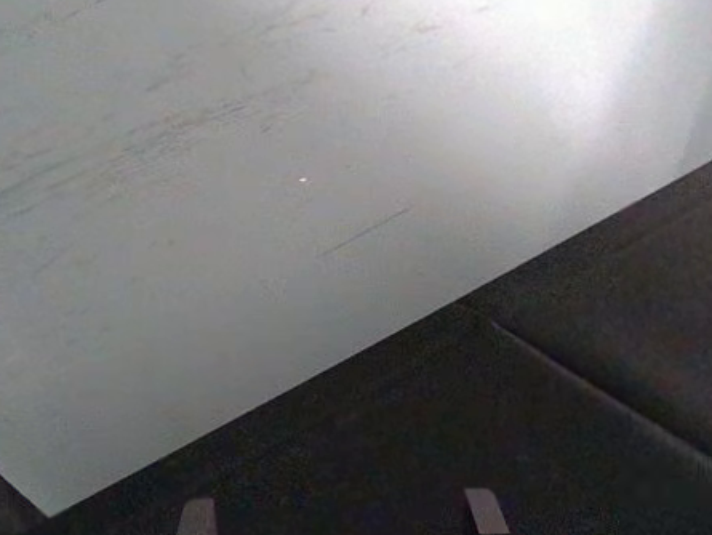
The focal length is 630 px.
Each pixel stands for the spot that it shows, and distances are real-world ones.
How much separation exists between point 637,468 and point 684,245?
0.184 metres

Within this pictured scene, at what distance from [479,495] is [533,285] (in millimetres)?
276

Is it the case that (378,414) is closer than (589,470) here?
No

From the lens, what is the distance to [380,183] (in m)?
0.729

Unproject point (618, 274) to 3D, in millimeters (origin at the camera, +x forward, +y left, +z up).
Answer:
(409, -165, -5)

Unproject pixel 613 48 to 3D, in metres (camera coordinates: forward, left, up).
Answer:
(0.802, -0.319, 0.272)

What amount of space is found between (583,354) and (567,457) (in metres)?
0.073

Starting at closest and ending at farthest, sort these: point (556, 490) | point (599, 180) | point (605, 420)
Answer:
point (556, 490) → point (605, 420) → point (599, 180)

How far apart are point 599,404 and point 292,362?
0.477 meters

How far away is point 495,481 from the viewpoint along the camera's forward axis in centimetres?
30.3

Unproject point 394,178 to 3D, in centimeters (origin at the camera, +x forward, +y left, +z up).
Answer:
(73.4, -4.3, 10.2)

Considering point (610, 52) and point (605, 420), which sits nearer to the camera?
point (605, 420)

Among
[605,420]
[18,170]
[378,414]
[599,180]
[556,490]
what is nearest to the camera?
[556,490]

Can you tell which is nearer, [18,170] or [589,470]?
[589,470]

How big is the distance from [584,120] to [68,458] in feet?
2.437

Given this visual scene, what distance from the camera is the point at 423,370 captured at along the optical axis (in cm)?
39.1

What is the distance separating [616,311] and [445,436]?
0.426 ft

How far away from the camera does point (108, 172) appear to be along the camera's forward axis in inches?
24.01

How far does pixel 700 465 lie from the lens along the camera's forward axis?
0.907ft

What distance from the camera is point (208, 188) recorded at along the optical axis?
65.3 cm

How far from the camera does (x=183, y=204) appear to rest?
0.647m

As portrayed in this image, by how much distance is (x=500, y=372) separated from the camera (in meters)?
0.367

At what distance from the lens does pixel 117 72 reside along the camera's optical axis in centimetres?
58.8
